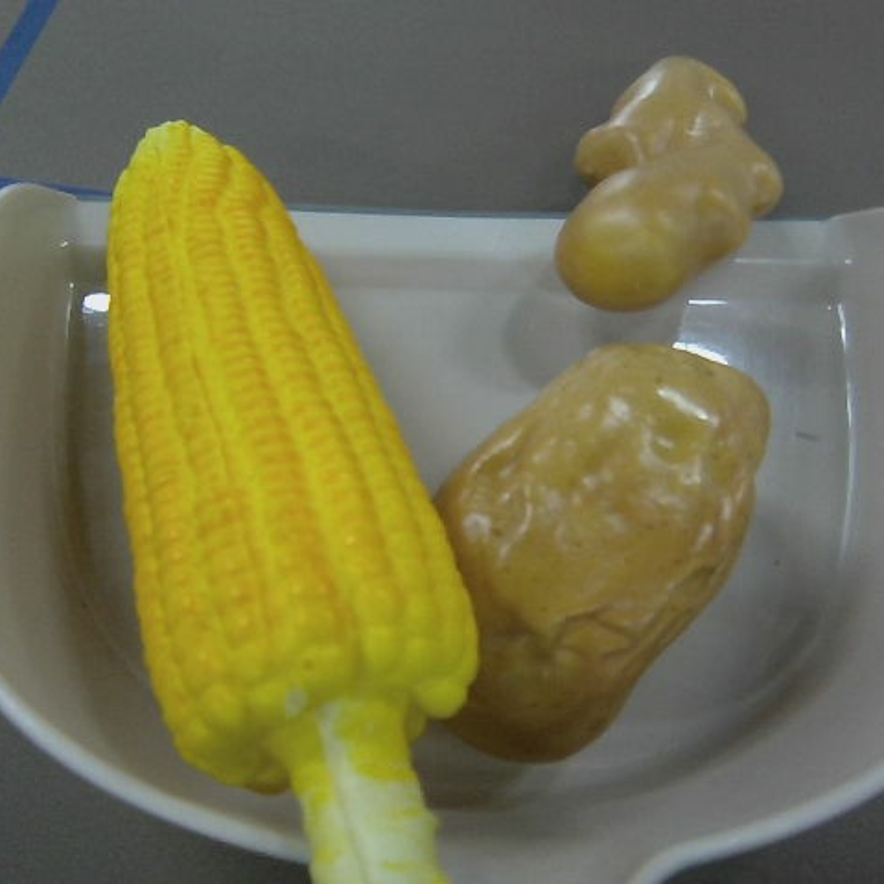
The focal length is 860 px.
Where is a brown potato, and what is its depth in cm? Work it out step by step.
Position in the image: (599, 516)
Endpoints: (475, 451), (687, 623)
Size in the image = √((687 − 475)² + (623 − 451)²) = 273 px
Physical size ≈ 5.3 cm
Distance = focal length × physical size / size in the image = 860 × 5.3 / 273 = 16.7 cm
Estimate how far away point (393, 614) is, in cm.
13.1
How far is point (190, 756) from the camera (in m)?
0.133
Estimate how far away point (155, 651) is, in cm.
13.6
